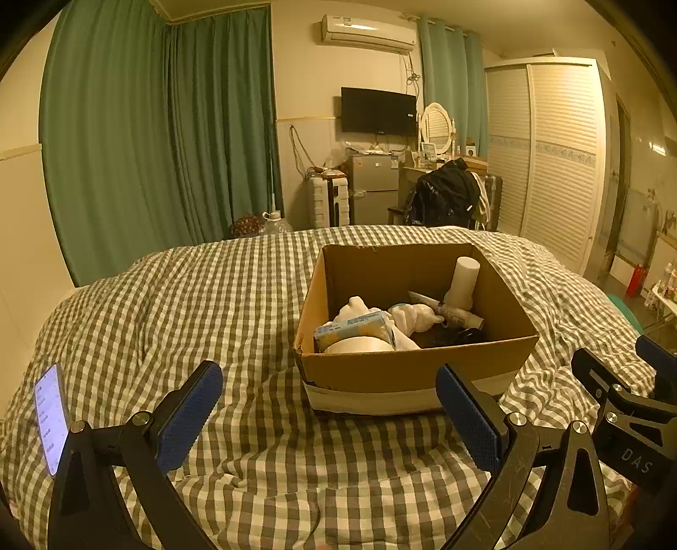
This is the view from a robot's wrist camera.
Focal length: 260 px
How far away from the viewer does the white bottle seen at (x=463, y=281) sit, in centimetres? About 28 cm.
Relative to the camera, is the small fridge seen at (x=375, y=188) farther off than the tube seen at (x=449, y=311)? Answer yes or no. Yes.
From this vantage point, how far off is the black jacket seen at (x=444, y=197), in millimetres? About 1191 mm.
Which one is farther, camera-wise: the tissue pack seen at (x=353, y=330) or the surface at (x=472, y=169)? The surface at (x=472, y=169).
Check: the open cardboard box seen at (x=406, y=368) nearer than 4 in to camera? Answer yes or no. No.
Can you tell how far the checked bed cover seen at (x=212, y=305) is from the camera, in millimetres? About 382 mm.
